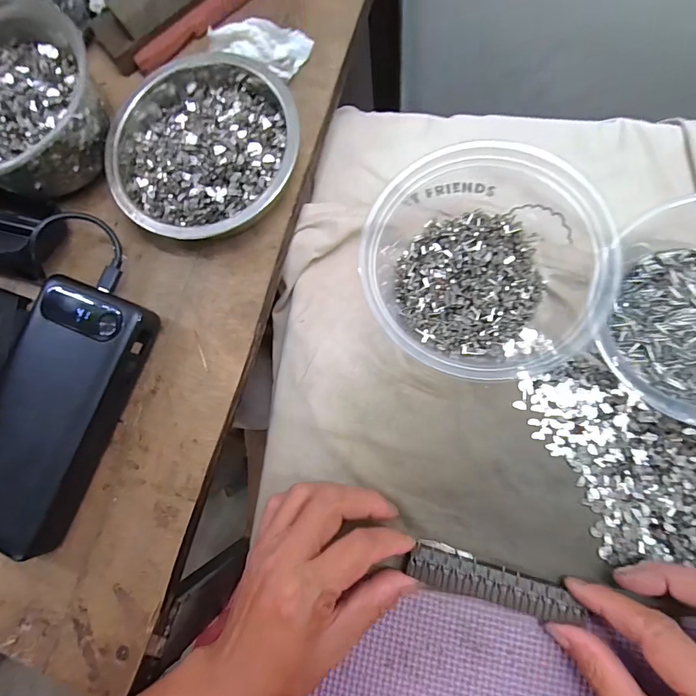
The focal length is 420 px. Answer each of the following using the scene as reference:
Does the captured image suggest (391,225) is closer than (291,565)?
No

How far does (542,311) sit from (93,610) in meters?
0.324

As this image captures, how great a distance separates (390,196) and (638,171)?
17.8 centimetres

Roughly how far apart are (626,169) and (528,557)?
0.258m

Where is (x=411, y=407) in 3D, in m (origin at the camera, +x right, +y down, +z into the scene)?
(0.040, 0.037, 0.263)

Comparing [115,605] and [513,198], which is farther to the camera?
[513,198]

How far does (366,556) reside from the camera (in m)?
0.213

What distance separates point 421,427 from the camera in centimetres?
26.0

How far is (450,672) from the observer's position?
9.38 inches

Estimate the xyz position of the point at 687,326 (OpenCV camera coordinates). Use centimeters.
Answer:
(19.6, -1.2, 24.2)

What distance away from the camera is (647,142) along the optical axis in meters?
0.286

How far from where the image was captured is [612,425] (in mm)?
242

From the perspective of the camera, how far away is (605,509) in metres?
0.239

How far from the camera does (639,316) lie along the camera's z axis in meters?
0.249

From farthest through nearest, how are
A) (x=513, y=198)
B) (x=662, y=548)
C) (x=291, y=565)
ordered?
(x=513, y=198)
(x=662, y=548)
(x=291, y=565)

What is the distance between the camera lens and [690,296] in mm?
244

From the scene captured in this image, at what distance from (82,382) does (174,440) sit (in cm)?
6.0

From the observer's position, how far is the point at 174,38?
0.294m

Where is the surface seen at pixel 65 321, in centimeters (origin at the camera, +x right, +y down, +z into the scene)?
(-16.6, -1.5, 24.6)

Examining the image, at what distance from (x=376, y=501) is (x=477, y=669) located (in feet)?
0.365

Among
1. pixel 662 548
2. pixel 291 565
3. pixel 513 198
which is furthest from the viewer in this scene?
pixel 513 198

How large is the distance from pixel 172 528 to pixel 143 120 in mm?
264

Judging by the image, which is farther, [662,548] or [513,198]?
[513,198]
